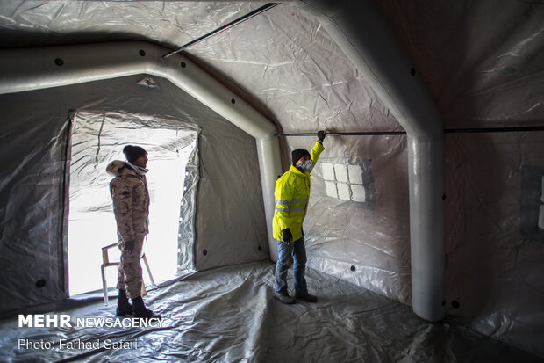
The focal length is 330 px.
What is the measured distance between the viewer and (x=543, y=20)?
61.2 inches

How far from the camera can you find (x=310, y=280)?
3.28 metres

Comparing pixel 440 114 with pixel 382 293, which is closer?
pixel 440 114

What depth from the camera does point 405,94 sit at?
196 cm

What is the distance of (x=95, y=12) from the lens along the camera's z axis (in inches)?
83.6

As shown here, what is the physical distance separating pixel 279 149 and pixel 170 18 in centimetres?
170

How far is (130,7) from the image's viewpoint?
2137mm

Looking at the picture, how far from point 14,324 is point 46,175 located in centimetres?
112

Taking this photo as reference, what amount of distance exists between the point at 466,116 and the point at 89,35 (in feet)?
8.82

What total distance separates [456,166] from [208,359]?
6.82ft

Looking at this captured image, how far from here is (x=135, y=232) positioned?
2.48 m

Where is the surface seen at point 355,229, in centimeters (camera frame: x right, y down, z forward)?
(77, 44, 305)

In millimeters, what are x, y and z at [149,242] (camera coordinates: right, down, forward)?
(-1489, 736, 4020)

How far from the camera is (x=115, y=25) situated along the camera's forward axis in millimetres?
2402

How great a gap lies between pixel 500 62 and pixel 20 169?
10.8 ft

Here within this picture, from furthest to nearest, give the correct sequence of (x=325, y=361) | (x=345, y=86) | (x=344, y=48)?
1. (x=345, y=86)
2. (x=325, y=361)
3. (x=344, y=48)

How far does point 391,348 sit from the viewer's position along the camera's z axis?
2.17 m

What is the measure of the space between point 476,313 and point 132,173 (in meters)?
2.65

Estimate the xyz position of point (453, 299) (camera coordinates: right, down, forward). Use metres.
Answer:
(1.32, 0.86, 2.41)

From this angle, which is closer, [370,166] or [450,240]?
[450,240]

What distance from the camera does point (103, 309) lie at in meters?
2.76

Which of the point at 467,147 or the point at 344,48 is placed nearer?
the point at 344,48

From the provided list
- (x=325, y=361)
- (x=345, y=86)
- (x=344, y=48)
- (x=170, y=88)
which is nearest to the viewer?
(x=344, y=48)
